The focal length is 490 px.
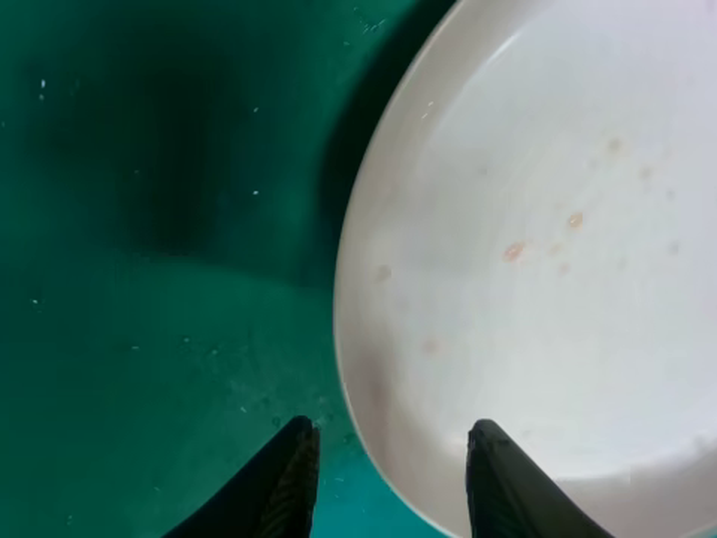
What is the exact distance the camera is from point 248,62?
0.105 meters

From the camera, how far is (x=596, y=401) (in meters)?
0.143

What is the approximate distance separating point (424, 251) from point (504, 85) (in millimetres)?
41

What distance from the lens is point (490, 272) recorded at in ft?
0.394

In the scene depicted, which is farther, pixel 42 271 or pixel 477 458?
pixel 42 271

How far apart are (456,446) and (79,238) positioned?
0.353 ft

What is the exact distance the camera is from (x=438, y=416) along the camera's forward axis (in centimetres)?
13.0

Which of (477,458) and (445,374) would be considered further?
(445,374)

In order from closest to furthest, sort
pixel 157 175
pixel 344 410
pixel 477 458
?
1. pixel 477 458
2. pixel 157 175
3. pixel 344 410

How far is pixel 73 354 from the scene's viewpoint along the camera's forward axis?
11.9 centimetres

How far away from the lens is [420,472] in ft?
0.437

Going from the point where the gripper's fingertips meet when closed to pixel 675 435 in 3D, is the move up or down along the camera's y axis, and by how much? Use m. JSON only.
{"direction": "down", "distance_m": 0.023}

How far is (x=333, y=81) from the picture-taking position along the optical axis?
108 mm

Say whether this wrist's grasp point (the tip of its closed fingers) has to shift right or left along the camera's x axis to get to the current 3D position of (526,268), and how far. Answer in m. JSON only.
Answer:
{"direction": "right", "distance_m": 0.037}

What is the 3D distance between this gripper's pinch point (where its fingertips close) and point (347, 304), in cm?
3.4

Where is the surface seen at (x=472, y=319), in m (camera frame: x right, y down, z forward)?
(0.030, 0.013, 0.124)

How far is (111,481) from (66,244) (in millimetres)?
65

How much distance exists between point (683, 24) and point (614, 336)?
8.3cm

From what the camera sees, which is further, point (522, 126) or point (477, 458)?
point (522, 126)

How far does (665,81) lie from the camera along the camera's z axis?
0.365ft

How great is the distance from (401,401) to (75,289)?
8.2 centimetres

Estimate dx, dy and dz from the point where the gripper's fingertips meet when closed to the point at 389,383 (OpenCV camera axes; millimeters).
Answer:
(2, -5, 29)

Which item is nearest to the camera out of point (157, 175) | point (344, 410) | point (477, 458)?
point (477, 458)

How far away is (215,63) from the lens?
104 mm

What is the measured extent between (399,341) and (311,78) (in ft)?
0.212

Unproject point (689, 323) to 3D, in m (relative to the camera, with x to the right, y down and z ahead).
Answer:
(0.102, 0.017, 0.141)

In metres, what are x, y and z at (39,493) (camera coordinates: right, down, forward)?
(-0.082, 0.058, 0.130)
